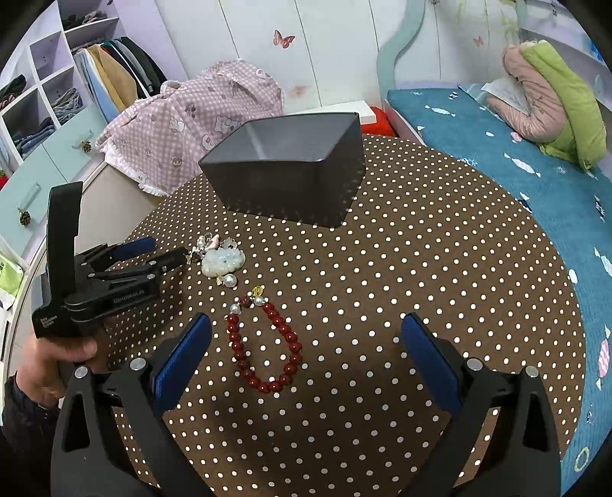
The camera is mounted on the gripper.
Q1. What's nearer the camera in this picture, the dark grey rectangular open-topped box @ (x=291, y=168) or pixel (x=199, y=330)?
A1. Closer: pixel (x=199, y=330)

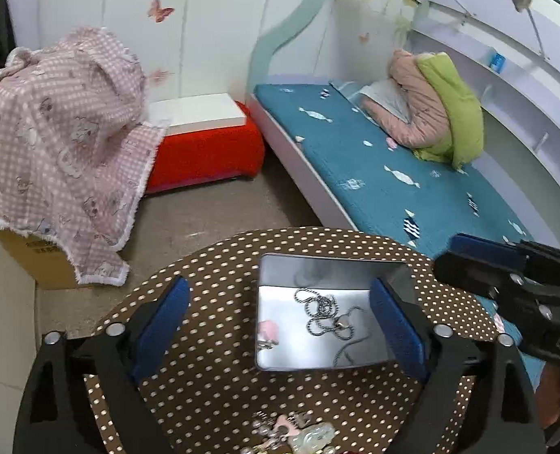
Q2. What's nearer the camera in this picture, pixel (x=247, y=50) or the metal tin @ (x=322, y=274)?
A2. Closer: the metal tin @ (x=322, y=274)

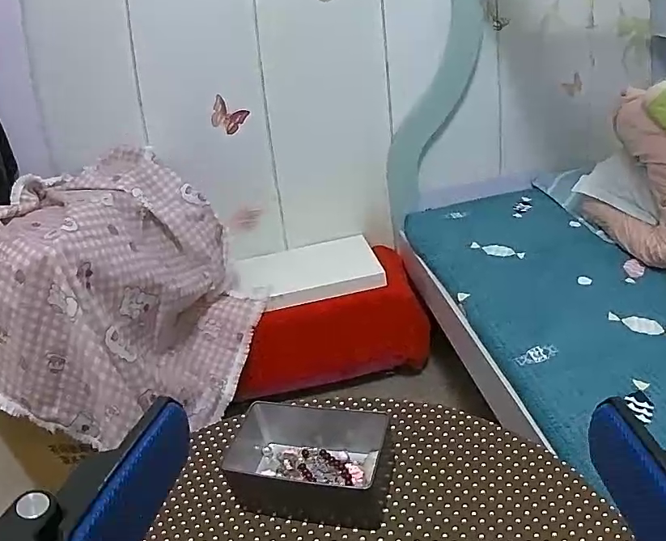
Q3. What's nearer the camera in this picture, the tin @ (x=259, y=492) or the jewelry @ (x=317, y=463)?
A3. Closer: the tin

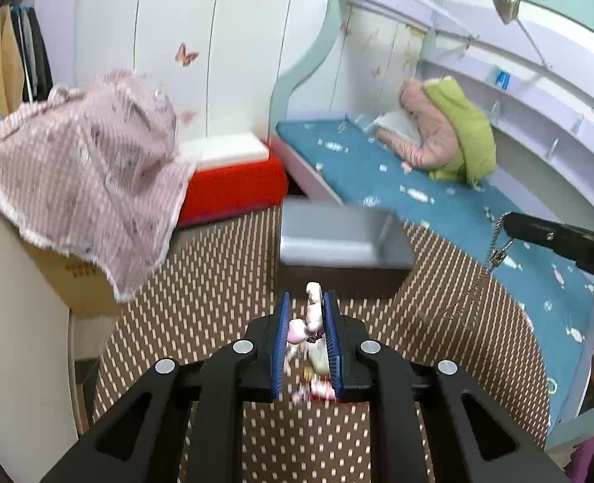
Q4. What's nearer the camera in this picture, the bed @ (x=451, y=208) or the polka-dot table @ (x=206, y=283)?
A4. Closer: the polka-dot table

